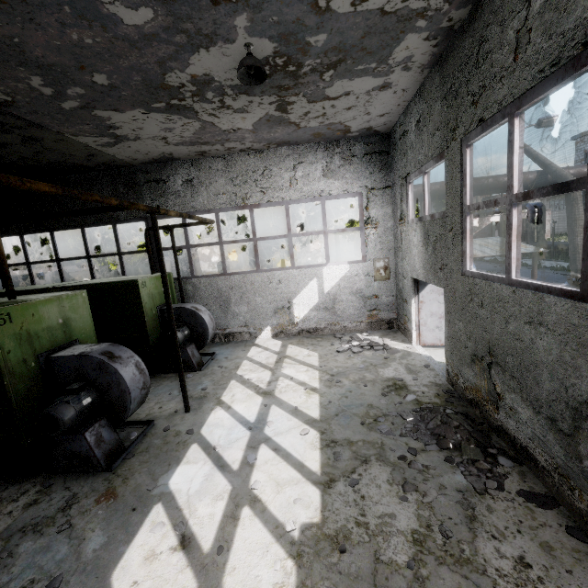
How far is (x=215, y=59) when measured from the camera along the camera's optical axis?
526cm

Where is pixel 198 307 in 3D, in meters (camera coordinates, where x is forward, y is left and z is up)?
(9.65, 3.12, -0.44)

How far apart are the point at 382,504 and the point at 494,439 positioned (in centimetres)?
240

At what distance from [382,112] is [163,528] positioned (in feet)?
33.5

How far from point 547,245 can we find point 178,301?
33679 millimetres

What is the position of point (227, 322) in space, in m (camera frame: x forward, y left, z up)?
(11.56, 2.62, -1.14)

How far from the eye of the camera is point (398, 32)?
5.05 metres

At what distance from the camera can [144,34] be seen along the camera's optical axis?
4508mm

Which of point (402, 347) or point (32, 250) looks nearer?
point (402, 347)

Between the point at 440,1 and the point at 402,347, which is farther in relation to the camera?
the point at 402,347

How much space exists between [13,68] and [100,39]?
6.00ft

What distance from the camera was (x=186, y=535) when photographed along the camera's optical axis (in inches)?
148

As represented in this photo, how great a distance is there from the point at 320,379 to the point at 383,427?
2.43 meters

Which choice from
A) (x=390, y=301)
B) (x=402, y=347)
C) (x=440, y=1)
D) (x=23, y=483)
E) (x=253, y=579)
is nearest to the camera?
(x=253, y=579)

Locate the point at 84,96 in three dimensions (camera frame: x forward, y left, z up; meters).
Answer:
(6.01, 4.29, 4.03)

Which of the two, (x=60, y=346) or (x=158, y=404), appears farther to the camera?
(x=158, y=404)

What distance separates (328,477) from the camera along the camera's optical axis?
4.46 metres

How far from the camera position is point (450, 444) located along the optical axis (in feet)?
15.6

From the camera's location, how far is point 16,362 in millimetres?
4922

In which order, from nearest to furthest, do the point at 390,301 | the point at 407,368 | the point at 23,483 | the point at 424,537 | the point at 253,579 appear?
the point at 253,579 < the point at 424,537 < the point at 23,483 < the point at 407,368 < the point at 390,301

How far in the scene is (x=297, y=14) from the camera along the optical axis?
4418mm

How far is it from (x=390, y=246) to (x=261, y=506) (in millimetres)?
8920

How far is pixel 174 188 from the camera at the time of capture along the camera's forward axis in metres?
10.8
